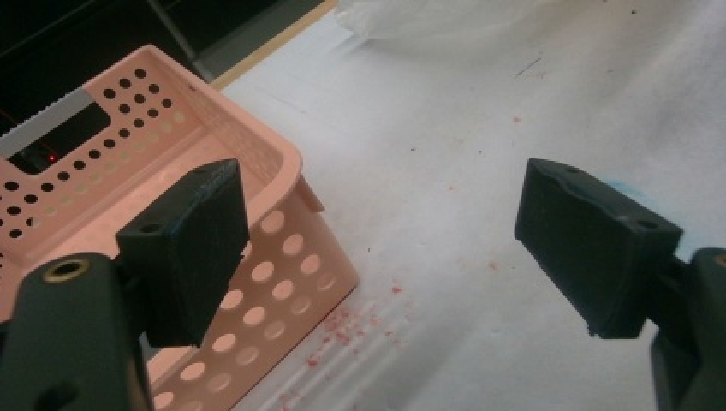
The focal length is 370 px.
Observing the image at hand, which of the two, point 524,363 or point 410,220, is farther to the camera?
point 410,220

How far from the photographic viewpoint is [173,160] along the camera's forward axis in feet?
1.117

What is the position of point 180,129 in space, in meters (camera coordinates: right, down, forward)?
(-0.169, -0.071, 0.342)

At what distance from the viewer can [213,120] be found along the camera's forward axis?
0.912 ft

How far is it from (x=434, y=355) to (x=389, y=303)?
0.104 feet

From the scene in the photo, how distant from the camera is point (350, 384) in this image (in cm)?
15.6

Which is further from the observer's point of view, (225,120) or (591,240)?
(225,120)

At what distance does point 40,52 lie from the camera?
2.703ft

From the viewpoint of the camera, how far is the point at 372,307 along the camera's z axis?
17.6cm

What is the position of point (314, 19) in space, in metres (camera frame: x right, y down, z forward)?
(-0.065, -0.246, 0.488)

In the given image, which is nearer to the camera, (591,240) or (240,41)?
(591,240)

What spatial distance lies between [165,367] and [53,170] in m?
0.284

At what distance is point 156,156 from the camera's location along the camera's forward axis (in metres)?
0.341

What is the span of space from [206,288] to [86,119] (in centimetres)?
193.4

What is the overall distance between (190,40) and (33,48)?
73.9cm

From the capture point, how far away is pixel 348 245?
0.671 feet

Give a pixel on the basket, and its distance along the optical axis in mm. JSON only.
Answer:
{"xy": [283, 273], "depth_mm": 147}

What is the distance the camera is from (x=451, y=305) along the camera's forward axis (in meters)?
0.162
